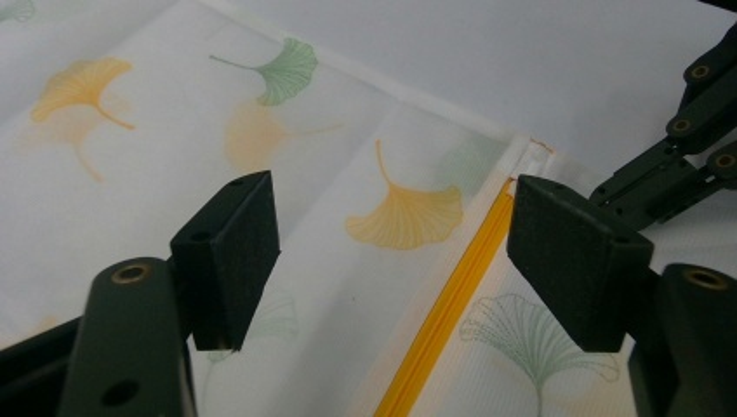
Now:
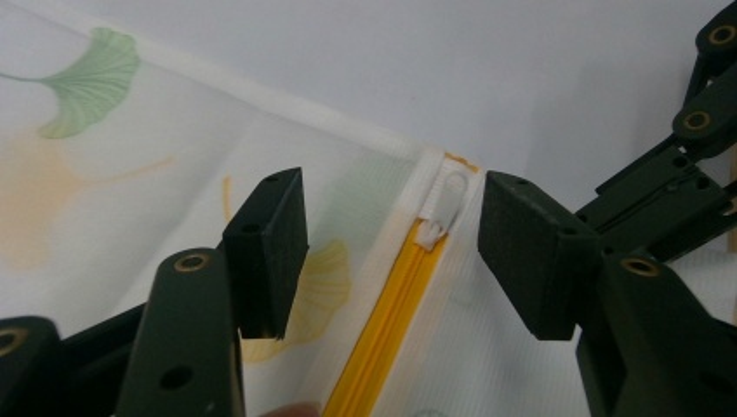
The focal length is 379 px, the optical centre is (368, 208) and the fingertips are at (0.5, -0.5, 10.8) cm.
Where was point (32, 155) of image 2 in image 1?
[252, 114]
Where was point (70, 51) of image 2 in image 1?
[270, 52]
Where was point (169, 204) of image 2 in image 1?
[339, 154]
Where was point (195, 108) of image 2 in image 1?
[355, 95]
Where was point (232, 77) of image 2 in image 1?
[379, 76]
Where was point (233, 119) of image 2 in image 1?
[381, 104]
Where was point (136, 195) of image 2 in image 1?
[318, 146]
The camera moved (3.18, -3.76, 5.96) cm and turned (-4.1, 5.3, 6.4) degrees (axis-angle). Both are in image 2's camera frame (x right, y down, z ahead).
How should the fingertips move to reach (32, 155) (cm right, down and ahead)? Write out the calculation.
Same point in image 1: (252, 114)
Lens distortion: small
With the camera's turn undone = (252, 114) rotated by (4.1, -5.3, -6.4) degrees = (198, 97)
Shift in x = 198 - 32 = 166 px
Pixels from centre = 198 - 368 = -170 px
Depth = (focal length * move right - pixels from centre * move ahead) / shift = (379 * 3.18 - (-170) * 5.96) / 166 = (1205.22 - (-1013.2)) / 166 = 2218.42 / 166 = 13.4 cm
Right of the camera: about -12.1 cm
Down from the camera: about -1.9 cm
From the fingertips = (right, down, depth) - fingertips = (-12.1, -1.9, 13.4) - (0.5, -0.5, 10.8) = (-12.6, -1.4, 2.6) cm
Between the fingers? no
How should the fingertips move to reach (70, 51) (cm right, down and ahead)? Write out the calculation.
Same point in image 1: (270, 52)
Lens distortion: small
With the camera's turn undone = (270, 52) rotated by (4.1, -5.3, -6.4) degrees = (208, 29)
Shift in x = 208 - 70 = 138 px
Pixels from centre = 208 - 368 = -160 px
Depth = (focal length * move right - pixels from centre * move ahead) / shift = (379 * 3.18 - (-160) * 5.96) / 138 = (1205.22 - (-953.6)) / 138 = 2158.82 / 138 = 15.6 cm
Right of the camera: about -12.4 cm
Down from the camera: about -6.6 cm
From the fingertips = (right, down, depth) - fingertips = (-12.4, -6.6, 15.6) - (0.5, -0.5, 10.8) = (-12.9, -6.1, 4.8) cm
Between the fingers? no
